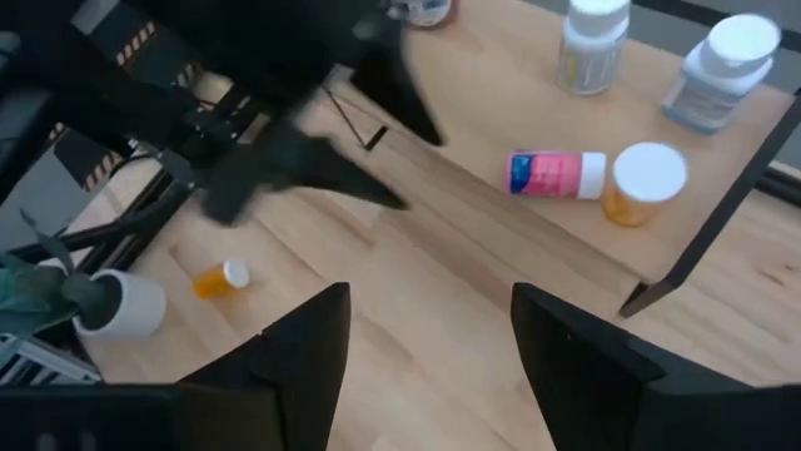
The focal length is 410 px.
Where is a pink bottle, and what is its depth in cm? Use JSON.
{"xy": [546, 174], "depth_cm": 33.3}
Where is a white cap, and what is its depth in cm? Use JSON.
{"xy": [648, 171], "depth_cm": 28.0}
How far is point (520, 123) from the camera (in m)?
0.394
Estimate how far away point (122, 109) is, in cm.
51.6
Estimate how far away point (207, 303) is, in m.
0.605
